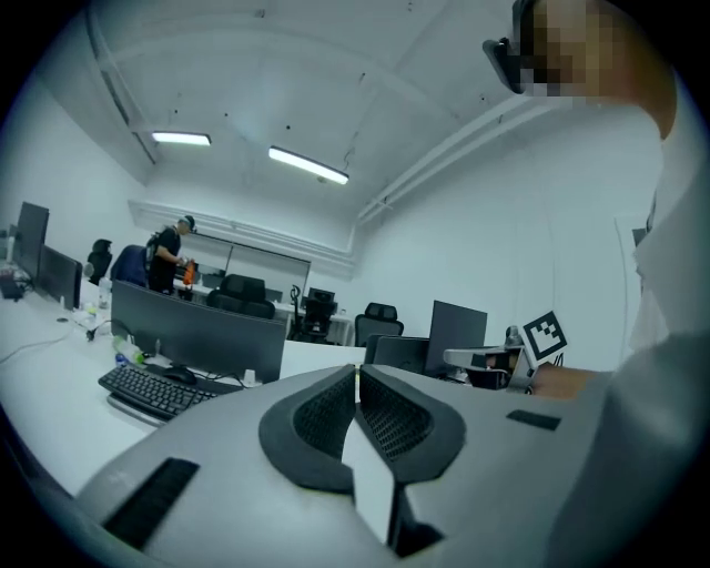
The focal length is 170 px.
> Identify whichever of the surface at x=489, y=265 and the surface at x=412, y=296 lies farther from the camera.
the surface at x=412, y=296
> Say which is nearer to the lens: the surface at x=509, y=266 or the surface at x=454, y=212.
the surface at x=509, y=266
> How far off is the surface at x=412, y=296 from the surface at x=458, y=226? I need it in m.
1.00 metres
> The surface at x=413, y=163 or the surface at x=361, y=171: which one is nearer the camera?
the surface at x=413, y=163
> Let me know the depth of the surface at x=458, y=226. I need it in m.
1.60 metres
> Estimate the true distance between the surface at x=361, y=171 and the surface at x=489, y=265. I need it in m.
2.60 metres
